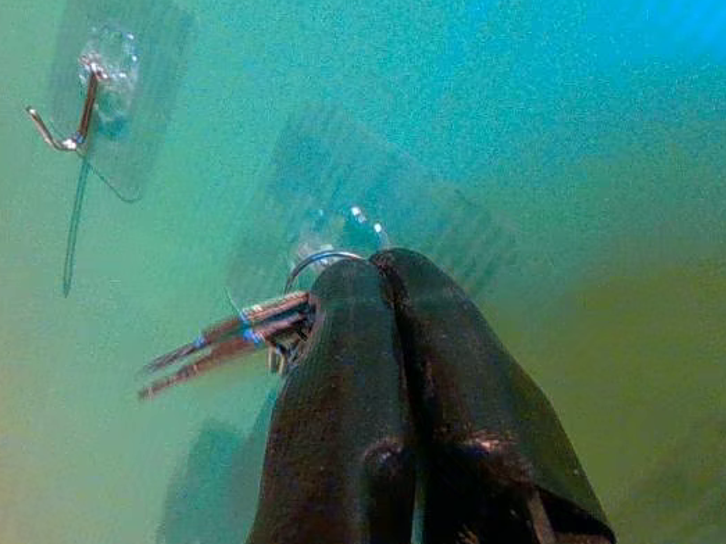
Question: Kindly provide the distance between the surface at 518,294 and the surface at 332,210. Measure in centimeters.
Answer: 4.2 cm

Question: Please determine whether the surface at 4,318 is closer to the camera than the surface at 454,282. True or false?
Answer: false

Question: What's the extra depth of the surface at 131,243 beyond the surface at 332,210 (centimeters)?
Answer: 4.0 cm

Question: Depth-wise, which is further back, the surface at 149,340 or the surface at 668,400?
Answer: the surface at 149,340

Question: distance from camera to the surface at 518,294 (centimeters)?
Answer: 10.0 cm

